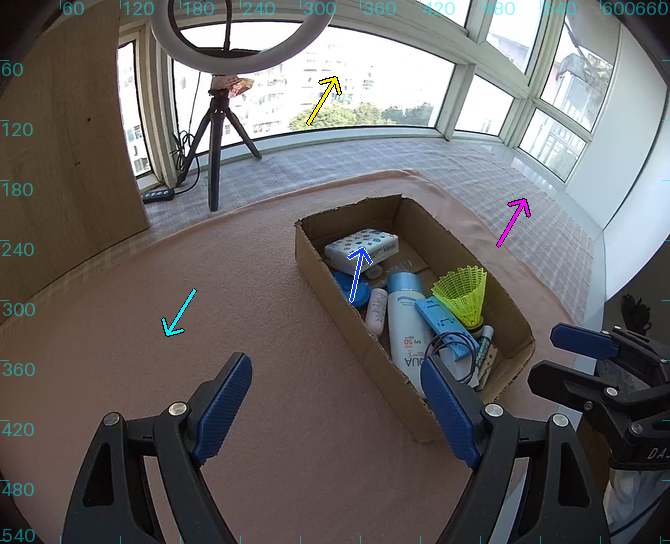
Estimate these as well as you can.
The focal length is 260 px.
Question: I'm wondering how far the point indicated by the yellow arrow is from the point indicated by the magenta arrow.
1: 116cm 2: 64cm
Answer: 2: 64cm

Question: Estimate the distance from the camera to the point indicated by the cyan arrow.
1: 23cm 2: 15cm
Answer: 1: 23cm

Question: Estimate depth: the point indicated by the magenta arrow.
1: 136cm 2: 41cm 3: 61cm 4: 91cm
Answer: 3: 61cm

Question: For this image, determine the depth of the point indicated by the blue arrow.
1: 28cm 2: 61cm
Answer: 1: 28cm

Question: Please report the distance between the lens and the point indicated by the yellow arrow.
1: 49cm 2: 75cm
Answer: 1: 49cm

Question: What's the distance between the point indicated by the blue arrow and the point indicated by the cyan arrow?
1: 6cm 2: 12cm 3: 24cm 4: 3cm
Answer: 3: 24cm

